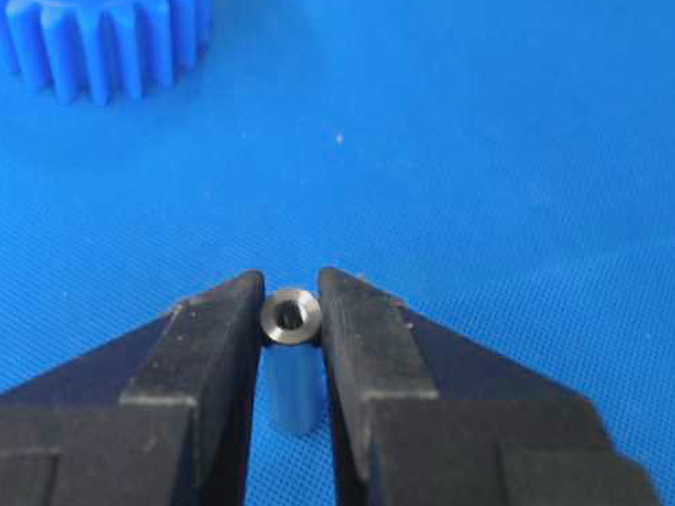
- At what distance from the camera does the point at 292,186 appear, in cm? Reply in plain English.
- Looking through the camera, the point at 292,186 is about 24.5 centimetres away.
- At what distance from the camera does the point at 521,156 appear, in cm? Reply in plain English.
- Looking through the camera, the point at 521,156 is about 25.5 centimetres away.
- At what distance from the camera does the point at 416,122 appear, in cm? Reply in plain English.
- Looking through the camera, the point at 416,122 is about 25.9 centimetres away.
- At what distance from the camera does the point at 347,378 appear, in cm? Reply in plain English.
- Looking through the camera, the point at 347,378 is about 11.4 centimetres away.
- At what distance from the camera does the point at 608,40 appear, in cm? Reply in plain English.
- Looking through the camera, the point at 608,40 is about 28.1 centimetres away.
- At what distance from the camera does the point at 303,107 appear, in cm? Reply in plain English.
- Looking through the camera, the point at 303,107 is about 25.9 centimetres away.
